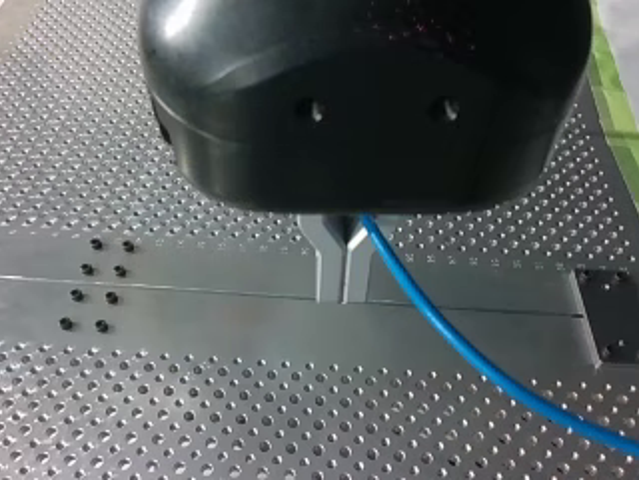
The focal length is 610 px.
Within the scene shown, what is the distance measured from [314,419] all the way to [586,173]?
1.352ft

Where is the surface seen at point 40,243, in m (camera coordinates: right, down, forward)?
(-0.263, 0.003, 0.567)

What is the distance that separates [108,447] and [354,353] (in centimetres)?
20.3

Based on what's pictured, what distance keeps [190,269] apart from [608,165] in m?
0.462

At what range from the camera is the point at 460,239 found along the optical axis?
595 mm

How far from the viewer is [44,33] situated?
81.1cm

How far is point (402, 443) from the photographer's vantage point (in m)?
0.453

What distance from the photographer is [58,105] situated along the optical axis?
2.329 ft

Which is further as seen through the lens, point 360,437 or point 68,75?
point 68,75

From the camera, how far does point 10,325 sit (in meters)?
0.505

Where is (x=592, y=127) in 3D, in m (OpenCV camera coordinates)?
(0.315, -0.130, 0.722)

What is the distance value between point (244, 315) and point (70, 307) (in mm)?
151

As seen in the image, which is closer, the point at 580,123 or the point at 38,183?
the point at 38,183

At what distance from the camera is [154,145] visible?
0.669 metres

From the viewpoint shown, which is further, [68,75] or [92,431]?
[68,75]

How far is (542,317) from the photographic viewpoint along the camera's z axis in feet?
1.765

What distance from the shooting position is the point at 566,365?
19.95 inches

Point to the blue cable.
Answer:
[470, 351]
